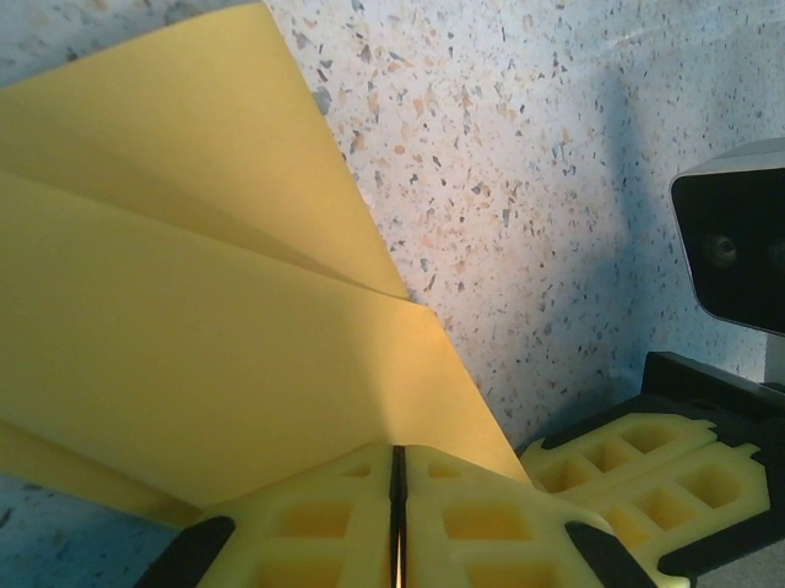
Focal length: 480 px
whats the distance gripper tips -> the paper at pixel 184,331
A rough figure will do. 5 cm.
